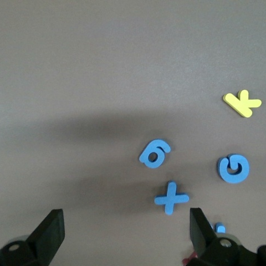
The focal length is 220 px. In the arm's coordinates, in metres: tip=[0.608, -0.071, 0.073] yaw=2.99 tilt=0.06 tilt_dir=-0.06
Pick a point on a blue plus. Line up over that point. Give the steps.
Blue plus: at (171, 197)
Spot straight below the gripper: (135, 179)
Gap right in the picture ≈ 0.039 m
Gap up in the picture ≈ -0.019 m
Picture right, in the arm's axes = (cos(yaw), sin(yaw)) = (cos(2.99), sin(2.99)) = (-0.989, 0.151)
Picture up, in the arm's axes = (-sin(yaw), cos(yaw)) = (-0.151, -0.989)
Move = gap right * picture right + gap up * picture up = 0.039 * (-0.989, 0.151) + (-0.019) * (-0.151, -0.989) = (-0.036, 0.025) m
New position = tip + move = (0.608, -0.071) + (-0.036, 0.025) = (0.572, -0.046) m
Length of the move = sqrt((-0.036)^2 + 0.025^2) = 0.044 m
Lined up already (within 0.02 m)? 0.044 >= 0.02, so no
